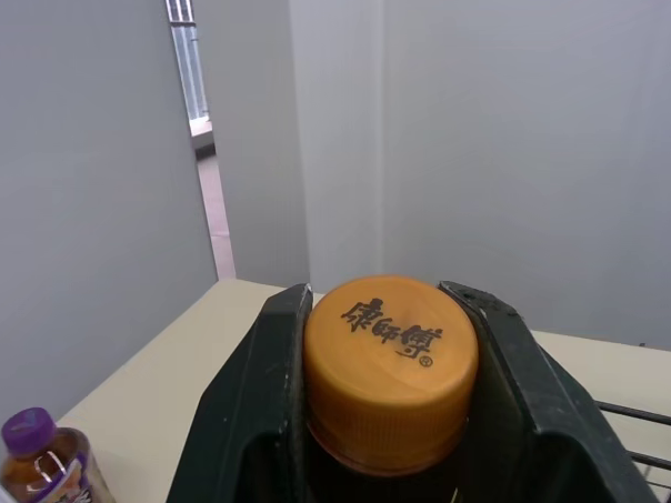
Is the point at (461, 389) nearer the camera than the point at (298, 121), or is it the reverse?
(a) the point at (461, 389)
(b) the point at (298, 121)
(a) the point at (461, 389)
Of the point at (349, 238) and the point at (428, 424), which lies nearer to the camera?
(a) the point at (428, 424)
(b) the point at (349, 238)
(a) the point at (428, 424)
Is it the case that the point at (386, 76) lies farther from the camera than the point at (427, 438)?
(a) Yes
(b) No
(a) Yes
